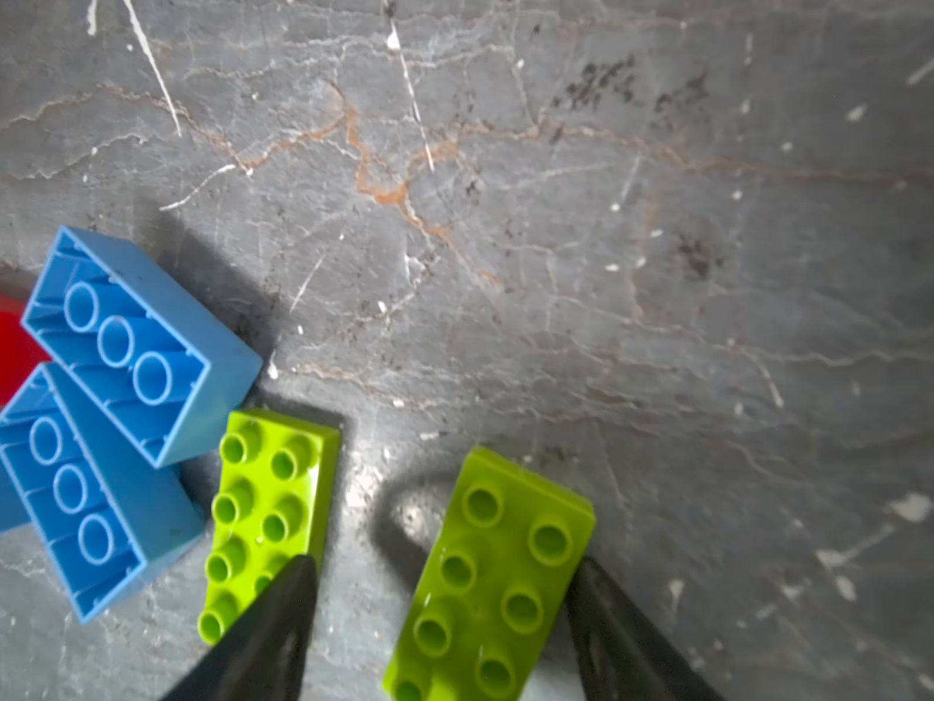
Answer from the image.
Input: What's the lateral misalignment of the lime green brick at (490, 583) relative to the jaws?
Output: 11 mm to the right or so.
